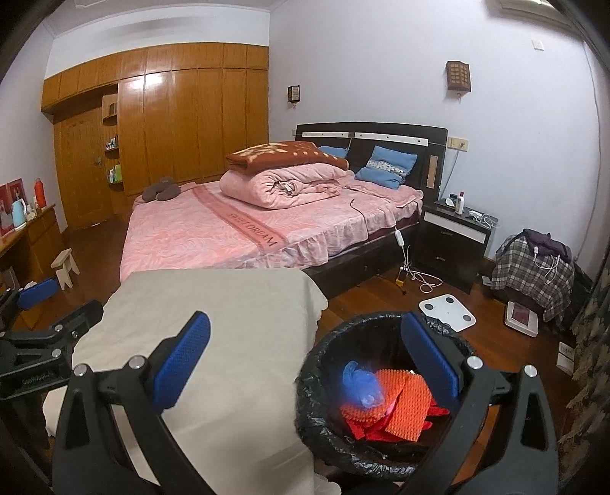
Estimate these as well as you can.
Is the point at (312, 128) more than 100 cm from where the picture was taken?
Yes
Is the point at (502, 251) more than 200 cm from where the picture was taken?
No
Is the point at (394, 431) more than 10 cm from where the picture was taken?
Yes
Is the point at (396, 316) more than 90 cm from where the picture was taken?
No
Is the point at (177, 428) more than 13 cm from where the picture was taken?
Yes
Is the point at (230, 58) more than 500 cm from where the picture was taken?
No
